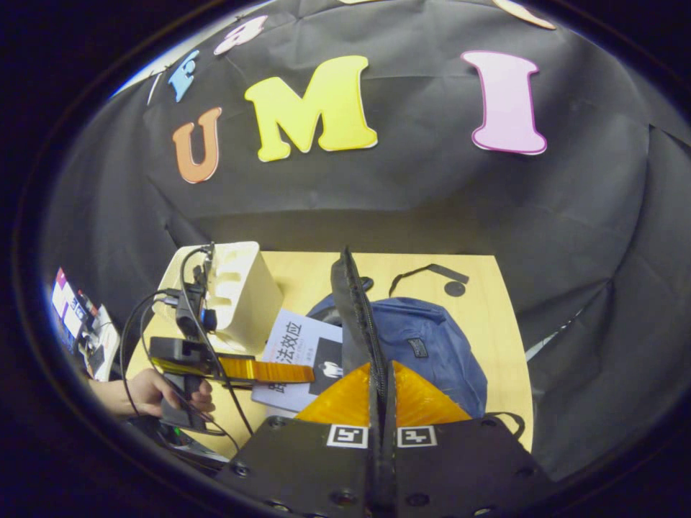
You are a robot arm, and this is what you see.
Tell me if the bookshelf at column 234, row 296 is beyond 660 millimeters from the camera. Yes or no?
No.
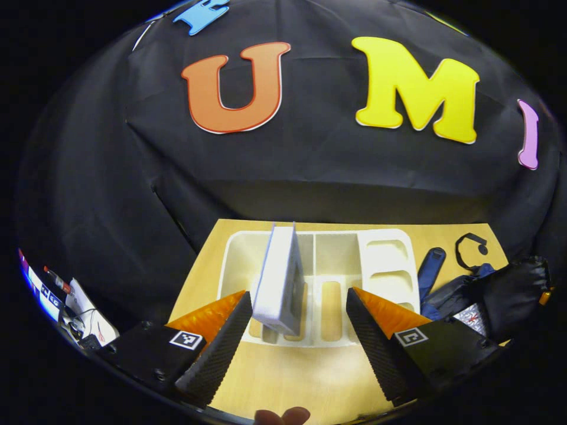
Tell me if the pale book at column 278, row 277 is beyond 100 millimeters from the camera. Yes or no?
Yes.
